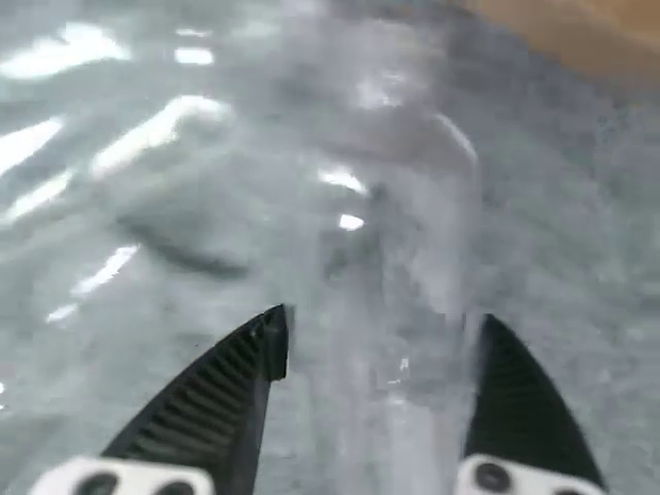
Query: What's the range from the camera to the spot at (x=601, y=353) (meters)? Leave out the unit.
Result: 0.146
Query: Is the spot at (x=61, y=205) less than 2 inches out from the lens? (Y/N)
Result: N
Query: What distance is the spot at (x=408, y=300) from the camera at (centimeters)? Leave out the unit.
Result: 14.0
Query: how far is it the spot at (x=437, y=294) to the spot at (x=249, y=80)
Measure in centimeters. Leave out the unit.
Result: 8.0
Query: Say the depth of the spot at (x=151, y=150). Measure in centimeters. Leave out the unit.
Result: 12.8
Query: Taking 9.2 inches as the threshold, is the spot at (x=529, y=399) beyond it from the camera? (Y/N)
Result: N
